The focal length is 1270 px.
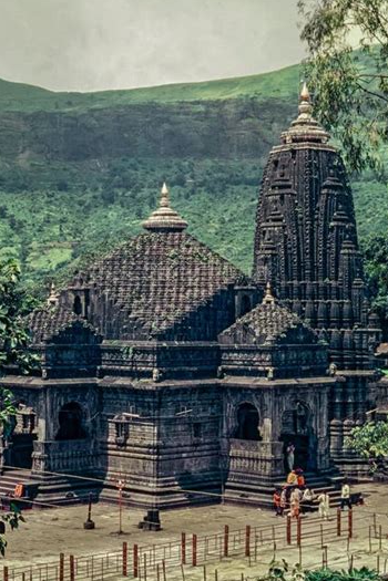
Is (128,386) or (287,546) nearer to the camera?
(287,546)

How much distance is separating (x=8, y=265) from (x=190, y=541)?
1573cm

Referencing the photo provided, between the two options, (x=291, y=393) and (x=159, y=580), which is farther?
(x=291, y=393)

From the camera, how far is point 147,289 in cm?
4357

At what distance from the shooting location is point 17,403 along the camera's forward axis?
41910 mm

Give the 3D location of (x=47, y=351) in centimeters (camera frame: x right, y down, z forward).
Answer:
(-483, 200, 4178)

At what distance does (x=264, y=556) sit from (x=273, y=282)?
18273mm

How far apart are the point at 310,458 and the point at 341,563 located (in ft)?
41.2

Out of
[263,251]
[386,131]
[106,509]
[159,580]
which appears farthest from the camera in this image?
[263,251]

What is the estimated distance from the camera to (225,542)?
3085cm

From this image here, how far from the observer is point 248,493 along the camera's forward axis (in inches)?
1601

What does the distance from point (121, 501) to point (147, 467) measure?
2.33 metres

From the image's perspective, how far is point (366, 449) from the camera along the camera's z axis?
34.6 meters

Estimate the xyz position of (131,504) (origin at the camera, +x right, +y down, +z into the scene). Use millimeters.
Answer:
(-1983, 6770, 40337)

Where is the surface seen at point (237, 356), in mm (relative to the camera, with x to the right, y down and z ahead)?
(1449, 2201, 42096)

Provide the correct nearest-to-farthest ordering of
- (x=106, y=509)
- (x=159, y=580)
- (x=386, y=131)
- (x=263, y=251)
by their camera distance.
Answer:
(x=159, y=580) → (x=386, y=131) → (x=106, y=509) → (x=263, y=251)

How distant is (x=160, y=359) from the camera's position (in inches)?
1626

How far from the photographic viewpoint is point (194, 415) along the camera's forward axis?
41819 millimetres

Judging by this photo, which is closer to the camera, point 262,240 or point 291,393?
point 291,393

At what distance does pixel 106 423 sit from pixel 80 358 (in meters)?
2.36

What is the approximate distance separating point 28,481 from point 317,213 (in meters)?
16.0

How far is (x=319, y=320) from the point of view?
48.0 metres

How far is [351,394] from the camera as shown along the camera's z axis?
47435mm
